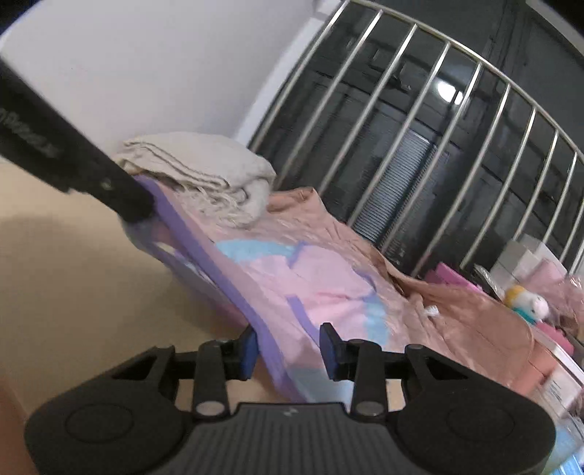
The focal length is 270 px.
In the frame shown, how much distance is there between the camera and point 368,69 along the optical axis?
2.458 ft

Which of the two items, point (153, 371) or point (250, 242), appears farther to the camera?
point (250, 242)

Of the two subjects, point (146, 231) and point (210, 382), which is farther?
point (146, 231)

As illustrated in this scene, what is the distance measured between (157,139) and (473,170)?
882 mm

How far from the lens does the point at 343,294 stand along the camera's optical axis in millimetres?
429

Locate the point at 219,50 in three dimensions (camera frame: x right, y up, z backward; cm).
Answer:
(-19.6, 58.1, -54.9)

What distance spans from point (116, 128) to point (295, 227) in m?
0.51

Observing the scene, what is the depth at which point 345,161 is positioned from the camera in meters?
0.82

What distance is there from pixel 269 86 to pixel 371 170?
0.51 meters

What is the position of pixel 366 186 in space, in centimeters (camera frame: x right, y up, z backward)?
(23.9, 25.1, -82.1)

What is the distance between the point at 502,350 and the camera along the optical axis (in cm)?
33.7

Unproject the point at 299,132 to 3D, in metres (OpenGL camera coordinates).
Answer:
(0.028, 0.454, -0.860)

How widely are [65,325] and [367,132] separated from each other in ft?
2.93

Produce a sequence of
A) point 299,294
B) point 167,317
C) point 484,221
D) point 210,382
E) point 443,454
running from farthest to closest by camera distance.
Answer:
point 484,221 > point 299,294 > point 167,317 > point 210,382 > point 443,454

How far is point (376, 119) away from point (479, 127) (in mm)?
400

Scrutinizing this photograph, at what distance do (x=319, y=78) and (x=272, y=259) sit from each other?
80.1 cm

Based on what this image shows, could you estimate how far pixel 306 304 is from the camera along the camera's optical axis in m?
0.33

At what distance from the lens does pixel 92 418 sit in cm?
4.1

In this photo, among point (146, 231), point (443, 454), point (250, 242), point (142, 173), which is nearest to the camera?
point (443, 454)

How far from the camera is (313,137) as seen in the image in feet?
2.74

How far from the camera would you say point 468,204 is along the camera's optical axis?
74.2cm

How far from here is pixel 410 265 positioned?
84.7 cm

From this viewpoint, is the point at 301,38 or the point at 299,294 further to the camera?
the point at 301,38
